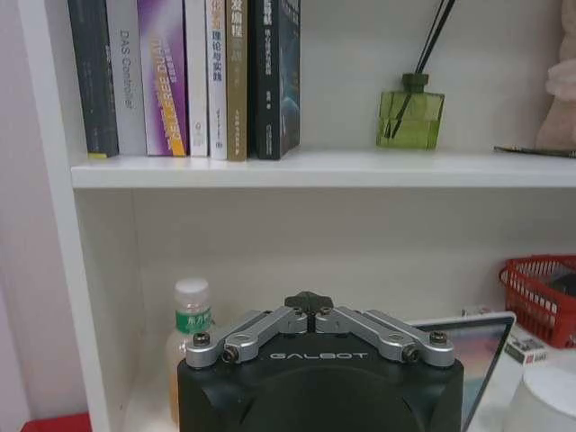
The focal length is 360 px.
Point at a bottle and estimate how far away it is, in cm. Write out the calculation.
Location: (410, 112)
Opposite edges: (380, 108), (441, 114)
Apparent span = sqrt((441 - 380)^2 + (114 - 108)^2) = 61 px
Physical span ≈ 9.9 cm
Distance = focal length * physical span / apparent span = 360 * 9.9 / 61 = 58.4 cm
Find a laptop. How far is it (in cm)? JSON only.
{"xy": [479, 337], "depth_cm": 35.9}
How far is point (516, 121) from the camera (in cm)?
65.4
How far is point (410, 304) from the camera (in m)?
0.740
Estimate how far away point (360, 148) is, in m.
0.561
